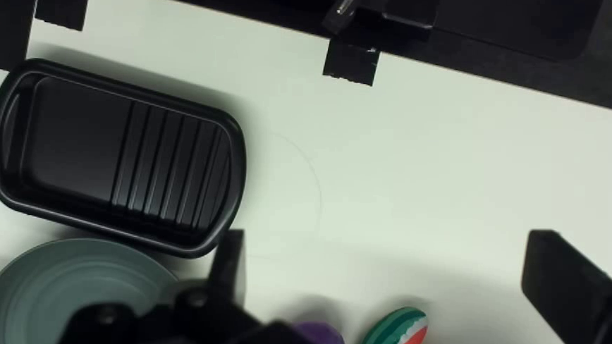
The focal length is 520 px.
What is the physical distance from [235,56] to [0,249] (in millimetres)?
326

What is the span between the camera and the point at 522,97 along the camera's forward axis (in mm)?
510

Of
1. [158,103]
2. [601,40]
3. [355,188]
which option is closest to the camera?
[158,103]

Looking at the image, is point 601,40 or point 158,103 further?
point 601,40

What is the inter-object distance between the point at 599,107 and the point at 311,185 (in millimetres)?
287

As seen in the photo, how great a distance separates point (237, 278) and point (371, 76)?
405mm

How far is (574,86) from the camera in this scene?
126.3 centimetres

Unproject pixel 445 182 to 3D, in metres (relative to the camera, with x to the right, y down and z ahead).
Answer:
(0.138, 0.010, 0.522)

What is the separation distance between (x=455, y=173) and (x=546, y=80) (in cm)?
87.3

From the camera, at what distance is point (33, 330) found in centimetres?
54.8

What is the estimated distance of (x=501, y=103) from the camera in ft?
1.676

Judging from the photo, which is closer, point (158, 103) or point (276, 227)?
point (158, 103)

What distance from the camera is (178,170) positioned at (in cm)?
52.0

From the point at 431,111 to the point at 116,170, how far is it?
0.322m

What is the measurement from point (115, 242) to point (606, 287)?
0.464 m

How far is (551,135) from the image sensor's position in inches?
20.25

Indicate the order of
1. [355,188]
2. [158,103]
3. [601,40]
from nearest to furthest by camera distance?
1. [158,103]
2. [355,188]
3. [601,40]

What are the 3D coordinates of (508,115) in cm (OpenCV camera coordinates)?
(19.6, -5.5, 51.2)

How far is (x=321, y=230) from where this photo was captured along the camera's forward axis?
0.531 m

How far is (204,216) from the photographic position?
1.732ft

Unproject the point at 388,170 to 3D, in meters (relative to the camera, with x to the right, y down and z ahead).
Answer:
(0.082, -0.002, 0.521)

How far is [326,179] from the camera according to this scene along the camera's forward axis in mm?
524
